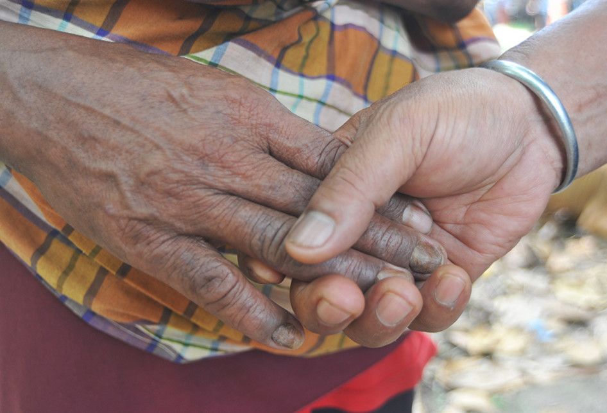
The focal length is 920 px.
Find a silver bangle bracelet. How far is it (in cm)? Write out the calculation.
Position in the image: (550, 105)
Endpoints: (512, 61), (576, 172)
Apparent size = sqrt((576 - 512)^2 + (172 - 61)^2) = 128 px
Real size: about 5.4 cm
Distance = focal length * real size / apparent size = 920 * 5.4 / 128 = 38.8 cm
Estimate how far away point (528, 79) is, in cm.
38.8
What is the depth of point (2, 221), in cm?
39.0
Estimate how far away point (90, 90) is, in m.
0.34
